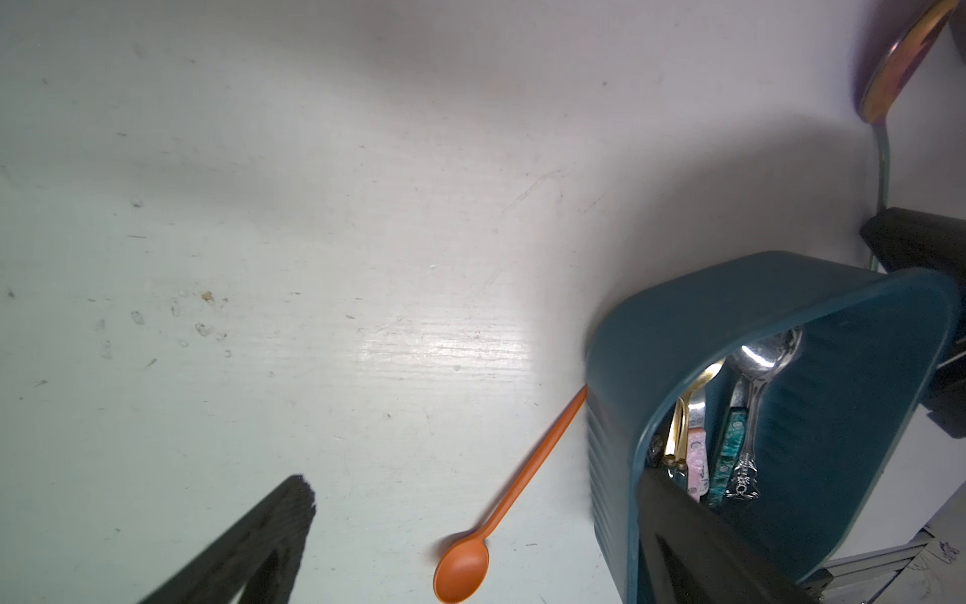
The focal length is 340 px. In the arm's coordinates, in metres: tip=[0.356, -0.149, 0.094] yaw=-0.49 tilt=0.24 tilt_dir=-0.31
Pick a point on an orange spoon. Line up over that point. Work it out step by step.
Orange spoon: pixel (461, 571)
Where the gripper would land: (440, 334)
Gap right in the image ≈ 0.006 m
Gap up in the image ≈ -0.183 m
Image right, in the arm's axes = (cos(yaw), sin(yaw)) = (cos(-0.49), sin(-0.49)) = (0.882, -0.471)
Image up, in the arm's axes = (-sin(yaw), cos(yaw)) = (0.471, 0.882)
Move = gap right * image right + gap up * image up = 0.006 * (0.882, -0.471) + (-0.183) * (0.471, 0.882) = (-0.081, -0.164) m
New position = tip + move = (0.356, -0.149) + (-0.081, -0.164) = (0.275, -0.313) m
Length of the move = sqrt((-0.081)^2 + (-0.164)^2) = 0.183 m
Lined up before the move (within 0.02 m)? 0.183 >= 0.02, so no
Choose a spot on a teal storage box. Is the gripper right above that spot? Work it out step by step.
Teal storage box: pixel (820, 472)
Where the gripper would land: (440, 334)
Gap right in the image ≈ 0.262 m
Gap up in the image ≈ -0.121 m
Image right, in the arm's axes = (cos(yaw), sin(yaw)) = (cos(-0.49), sin(-0.49)) = (0.882, -0.471)
Image up, in the arm's axes = (-sin(yaw), cos(yaw)) = (0.471, 0.882)
Move = gap right * image right + gap up * image up = 0.262 * (0.882, -0.471) + (-0.121) * (0.471, 0.882) = (0.174, -0.230) m
New position = tip + move = (0.356, -0.149) + (0.174, -0.230) = (0.530, -0.379) m
Length of the move = sqrt(0.174^2 + (-0.230)^2) = 0.288 m
Lined up (within 0.02 m)? 0.288 >= 0.02, so no
